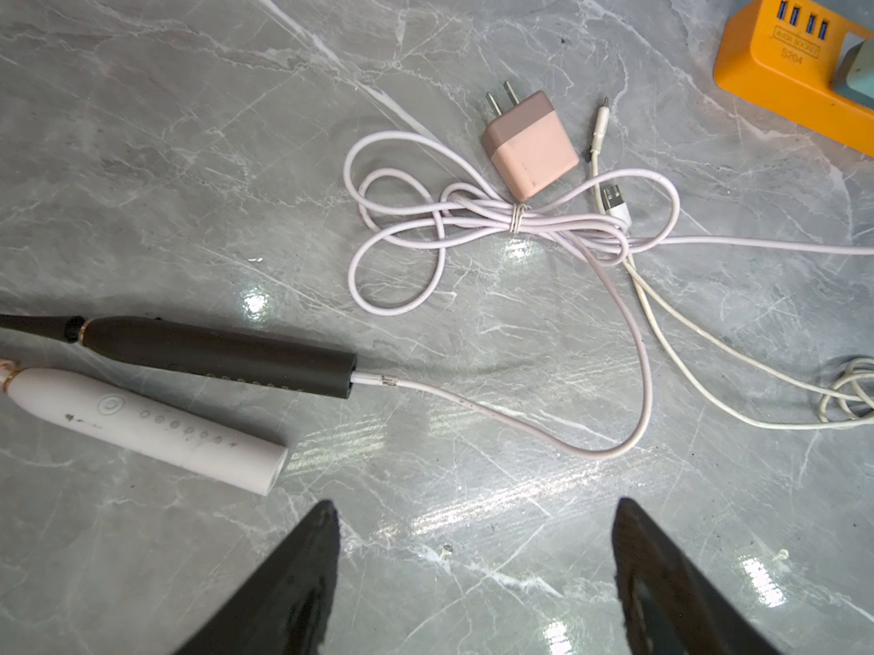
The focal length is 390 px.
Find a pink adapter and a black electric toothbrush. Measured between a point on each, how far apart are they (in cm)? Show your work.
Pink adapter: at (526, 144), depth ≈ 22.5 cm
Black electric toothbrush: at (214, 353), depth ≈ 20.6 cm
Difference across the image ≈ 19.8 cm
Depth difference = 22.5 - 20.6 = 1.9 cm
Total distance = √(difference across the image² + depth difference²) = √(19.8² + 1.9²) = 19.9 cm
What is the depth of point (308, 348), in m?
0.22
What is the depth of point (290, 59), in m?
0.23
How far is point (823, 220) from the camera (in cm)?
28.8
